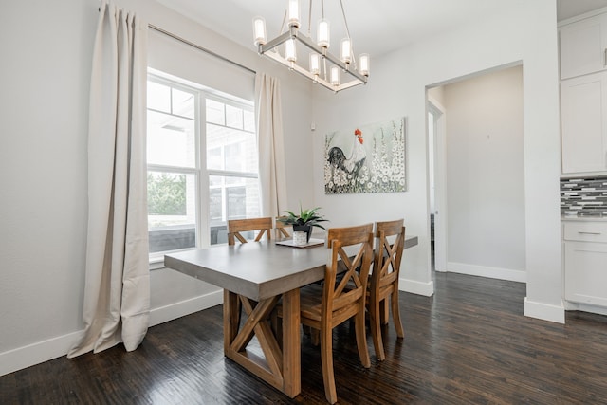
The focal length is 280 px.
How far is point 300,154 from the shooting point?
4117 mm

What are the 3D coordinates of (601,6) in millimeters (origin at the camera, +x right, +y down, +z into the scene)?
(2719, -1790, 2578)

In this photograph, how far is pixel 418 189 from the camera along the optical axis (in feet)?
10.7

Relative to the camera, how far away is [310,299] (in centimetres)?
184

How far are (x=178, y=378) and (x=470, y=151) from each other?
429 cm

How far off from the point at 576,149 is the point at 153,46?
13.2ft

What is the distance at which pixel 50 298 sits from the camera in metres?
2.04

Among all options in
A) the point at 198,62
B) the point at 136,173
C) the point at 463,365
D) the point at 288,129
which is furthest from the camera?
the point at 288,129

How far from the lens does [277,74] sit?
3.76 m

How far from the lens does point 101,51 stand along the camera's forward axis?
2186 mm

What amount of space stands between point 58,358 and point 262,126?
2.77 m

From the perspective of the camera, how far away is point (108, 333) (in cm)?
215

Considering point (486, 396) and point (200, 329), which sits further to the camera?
point (200, 329)

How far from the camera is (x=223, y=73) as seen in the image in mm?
3158

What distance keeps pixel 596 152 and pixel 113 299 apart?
14.2 ft

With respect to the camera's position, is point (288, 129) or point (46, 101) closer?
point (46, 101)

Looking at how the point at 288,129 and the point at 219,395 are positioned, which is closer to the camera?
the point at 219,395

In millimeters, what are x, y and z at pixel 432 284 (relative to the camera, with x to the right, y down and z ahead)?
(1531, 964, 3344)

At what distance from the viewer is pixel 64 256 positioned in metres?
2.09

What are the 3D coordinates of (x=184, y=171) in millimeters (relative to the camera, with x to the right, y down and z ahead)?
(-1228, -323, 2918)

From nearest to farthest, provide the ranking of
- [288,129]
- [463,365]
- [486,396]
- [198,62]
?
[486,396] → [463,365] → [198,62] → [288,129]

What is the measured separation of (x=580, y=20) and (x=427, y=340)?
10.8ft

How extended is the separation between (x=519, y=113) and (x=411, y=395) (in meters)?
3.70
